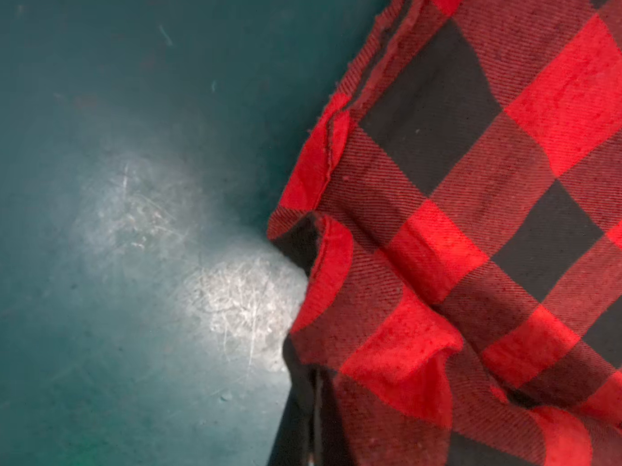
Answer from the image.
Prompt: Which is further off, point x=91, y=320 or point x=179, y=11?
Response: point x=91, y=320

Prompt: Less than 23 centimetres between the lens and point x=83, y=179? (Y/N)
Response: Y

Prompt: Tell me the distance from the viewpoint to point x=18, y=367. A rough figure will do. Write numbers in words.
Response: twelve centimetres

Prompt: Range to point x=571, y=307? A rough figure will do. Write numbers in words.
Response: fifteen centimetres

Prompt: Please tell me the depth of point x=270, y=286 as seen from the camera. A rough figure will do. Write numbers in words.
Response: thirteen centimetres

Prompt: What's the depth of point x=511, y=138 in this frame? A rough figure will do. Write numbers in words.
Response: twelve centimetres

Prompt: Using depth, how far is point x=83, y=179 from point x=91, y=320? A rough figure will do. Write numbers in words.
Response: five centimetres

